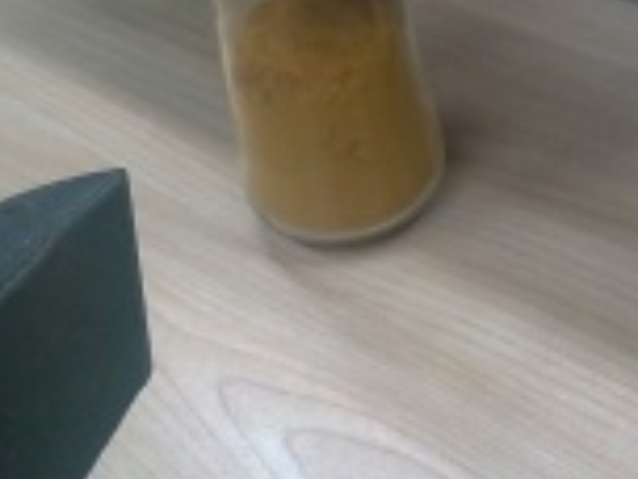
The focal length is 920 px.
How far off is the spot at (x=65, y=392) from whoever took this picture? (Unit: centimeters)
About 8.4 cm.
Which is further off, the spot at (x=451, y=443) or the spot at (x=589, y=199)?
My answer is the spot at (x=589, y=199).
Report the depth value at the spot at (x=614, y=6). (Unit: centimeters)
Roughly 45.4 cm.
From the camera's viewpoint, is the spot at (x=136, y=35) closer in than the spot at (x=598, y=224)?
no
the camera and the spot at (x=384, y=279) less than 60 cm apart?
yes
